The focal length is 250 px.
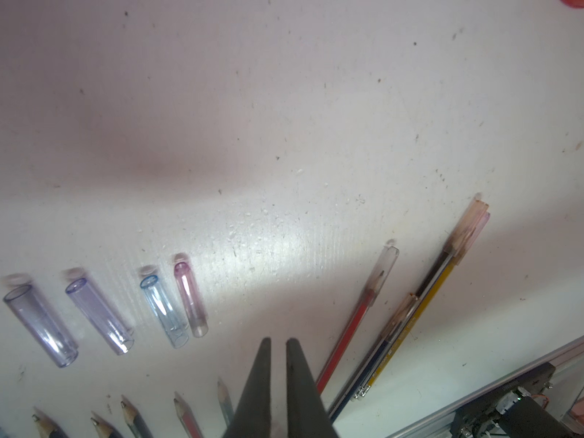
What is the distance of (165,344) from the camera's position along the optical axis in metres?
0.153

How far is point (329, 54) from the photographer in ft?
0.409

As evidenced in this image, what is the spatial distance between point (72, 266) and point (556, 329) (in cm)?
58.2

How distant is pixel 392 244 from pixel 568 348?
48.3 centimetres

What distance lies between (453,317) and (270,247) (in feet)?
0.745

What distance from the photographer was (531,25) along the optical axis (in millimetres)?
164

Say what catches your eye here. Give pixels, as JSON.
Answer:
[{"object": "loose clear caps", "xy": [189, 300]}]

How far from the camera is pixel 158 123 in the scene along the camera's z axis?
10.8 cm

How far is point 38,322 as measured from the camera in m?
0.114

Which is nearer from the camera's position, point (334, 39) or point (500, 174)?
point (334, 39)

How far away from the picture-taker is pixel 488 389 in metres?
0.381

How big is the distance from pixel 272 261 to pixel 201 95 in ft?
0.321

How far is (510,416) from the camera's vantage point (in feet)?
1.233

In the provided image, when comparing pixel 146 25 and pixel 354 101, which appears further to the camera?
pixel 354 101

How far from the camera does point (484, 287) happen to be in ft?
0.873

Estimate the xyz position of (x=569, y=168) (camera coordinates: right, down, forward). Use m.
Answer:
(0.254, -0.044, 0.239)

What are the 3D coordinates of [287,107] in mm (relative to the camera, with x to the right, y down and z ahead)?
(-2, -54, 127)
